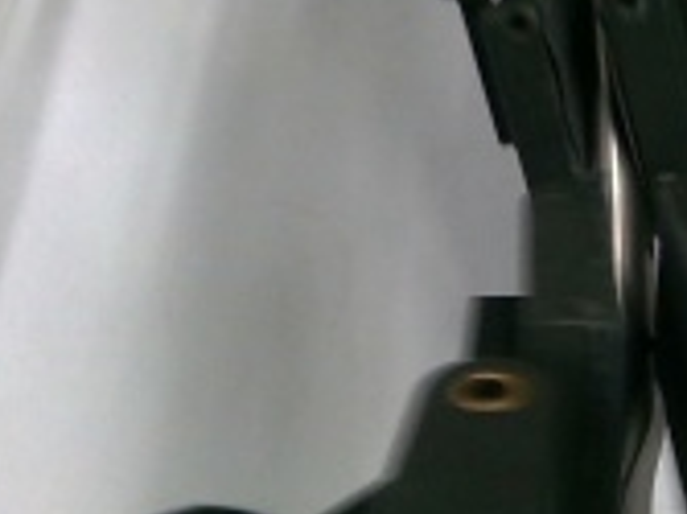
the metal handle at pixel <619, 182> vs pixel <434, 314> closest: metal handle at pixel <619, 182>
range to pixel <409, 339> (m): 0.179
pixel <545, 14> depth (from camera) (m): 0.103
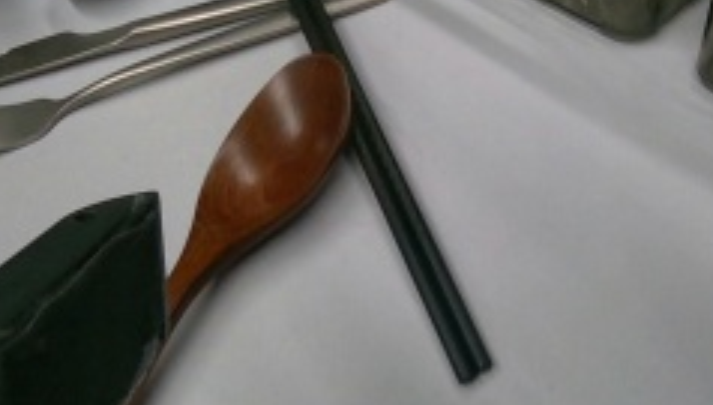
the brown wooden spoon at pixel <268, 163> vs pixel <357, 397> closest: pixel <357, 397>
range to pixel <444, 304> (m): 0.160
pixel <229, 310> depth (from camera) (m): 0.177
